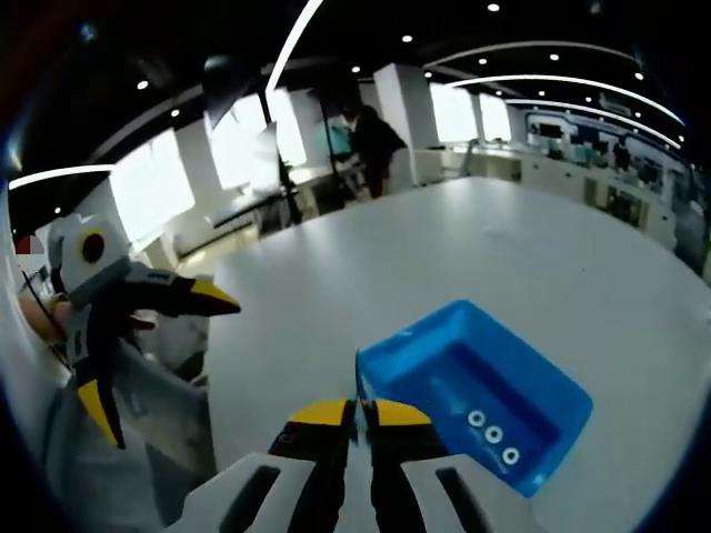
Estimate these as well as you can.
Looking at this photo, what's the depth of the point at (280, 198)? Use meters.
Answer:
About 0.699 meters from the camera.
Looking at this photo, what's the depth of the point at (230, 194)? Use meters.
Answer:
About 3.295 meters from the camera.
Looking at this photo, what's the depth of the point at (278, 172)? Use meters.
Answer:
About 0.661 meters from the camera.
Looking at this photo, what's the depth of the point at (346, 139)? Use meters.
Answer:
About 1.599 meters from the camera.
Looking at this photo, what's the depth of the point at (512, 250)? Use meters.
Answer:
About 0.374 meters from the camera.
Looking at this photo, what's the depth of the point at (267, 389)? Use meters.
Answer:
About 0.232 meters from the camera.
